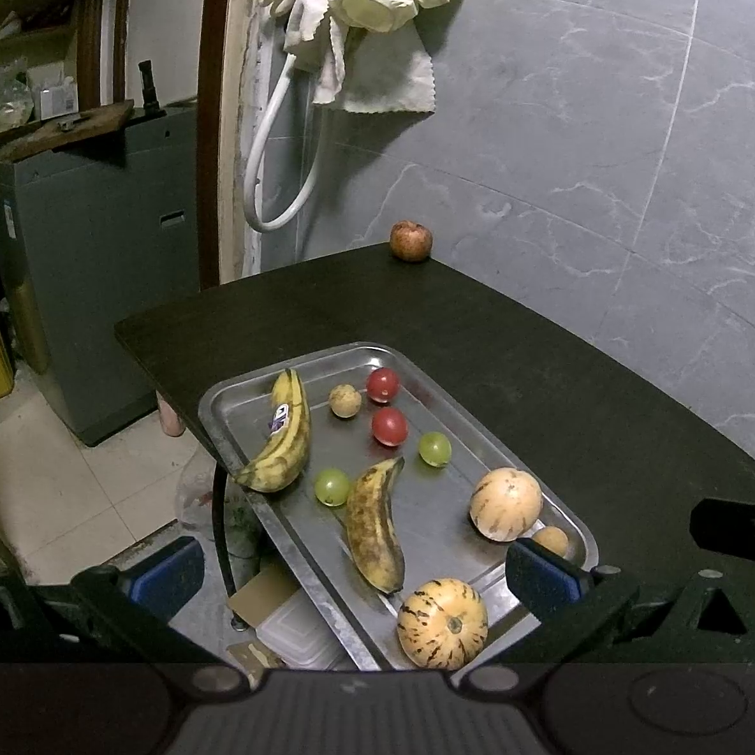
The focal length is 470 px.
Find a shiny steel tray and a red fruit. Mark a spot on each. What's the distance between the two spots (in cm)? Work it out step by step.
Shiny steel tray: at (440, 541), depth ≈ 33.1 cm
Red fruit: at (387, 423), depth ≈ 38.2 cm
Difference in the image plane ≈ 9.2 cm
Depth difference = 38.2 − 33.1 = 5.1 cm
Straight-line distance = √(difference in the image plane² + depth difference²) = √(9.2² + 5.1²) = 10.5 cm
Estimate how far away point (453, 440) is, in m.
0.409
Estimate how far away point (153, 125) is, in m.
0.898
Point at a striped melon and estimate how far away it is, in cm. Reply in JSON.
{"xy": [444, 622], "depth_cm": 23.7}
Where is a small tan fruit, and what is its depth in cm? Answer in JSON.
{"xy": [344, 400], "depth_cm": 39.7}
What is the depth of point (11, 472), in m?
1.168
